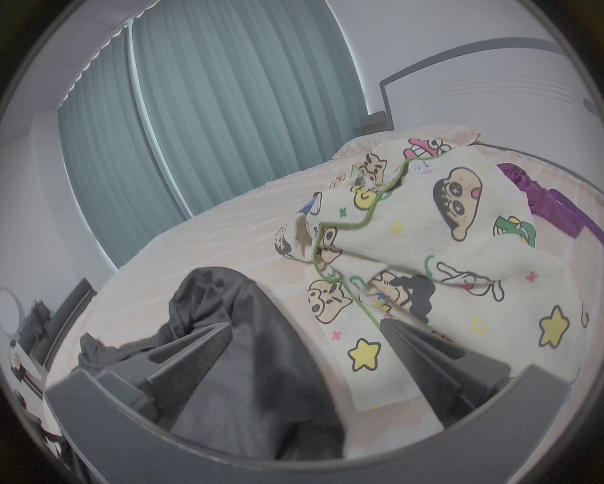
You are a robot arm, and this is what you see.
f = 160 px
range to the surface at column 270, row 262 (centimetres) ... 23.1
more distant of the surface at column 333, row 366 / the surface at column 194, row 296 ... surface at column 194, row 296
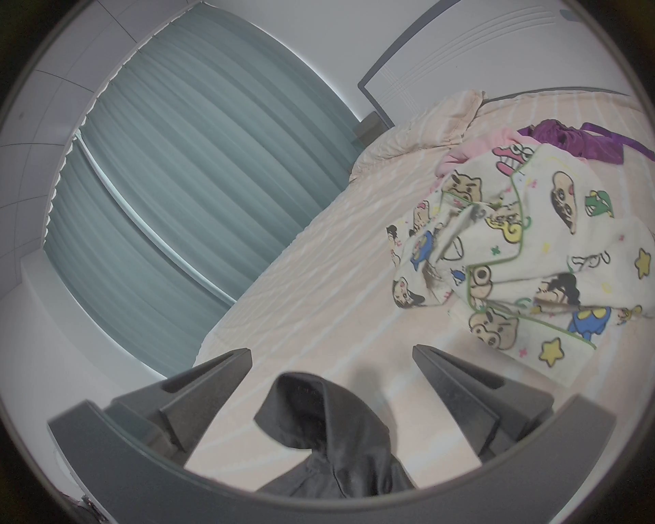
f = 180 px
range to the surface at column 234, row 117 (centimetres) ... 95.4
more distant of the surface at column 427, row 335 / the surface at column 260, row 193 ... surface at column 260, row 193
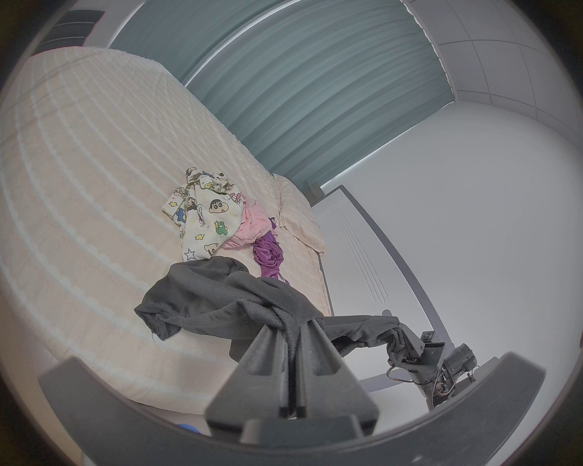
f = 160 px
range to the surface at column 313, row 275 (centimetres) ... 86.4
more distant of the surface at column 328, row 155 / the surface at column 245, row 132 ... surface at column 328, row 155
